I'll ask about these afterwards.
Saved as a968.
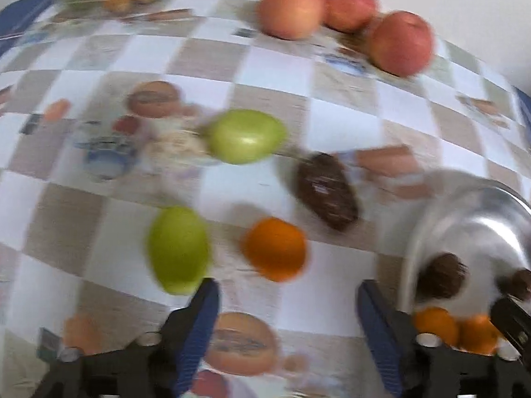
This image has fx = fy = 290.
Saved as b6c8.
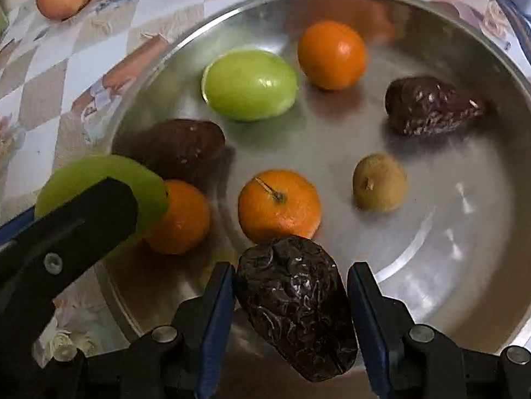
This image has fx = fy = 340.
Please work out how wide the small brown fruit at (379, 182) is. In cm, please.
2.4 cm
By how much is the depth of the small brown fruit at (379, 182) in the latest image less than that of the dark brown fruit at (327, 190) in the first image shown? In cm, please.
3.9 cm
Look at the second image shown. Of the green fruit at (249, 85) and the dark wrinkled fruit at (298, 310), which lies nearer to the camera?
the dark wrinkled fruit
